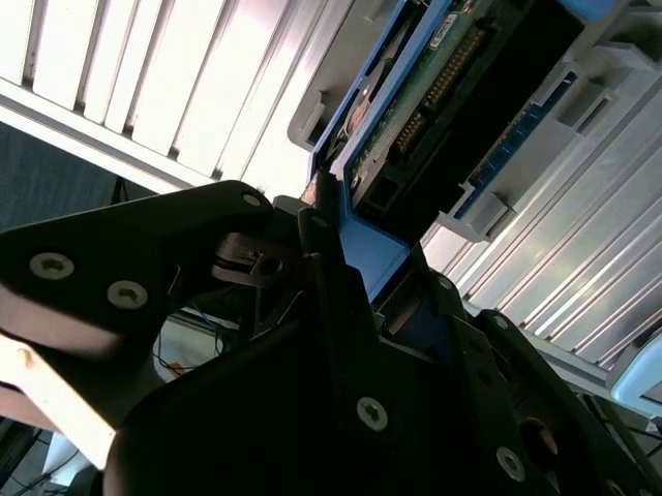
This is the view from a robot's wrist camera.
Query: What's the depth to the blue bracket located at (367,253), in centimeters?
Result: Around 12.8 cm
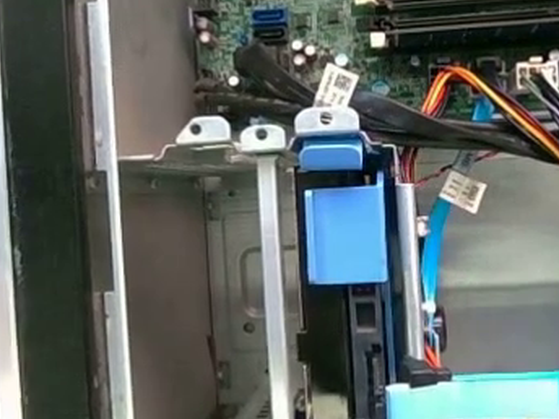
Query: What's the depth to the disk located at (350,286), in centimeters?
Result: Around 17.8 cm
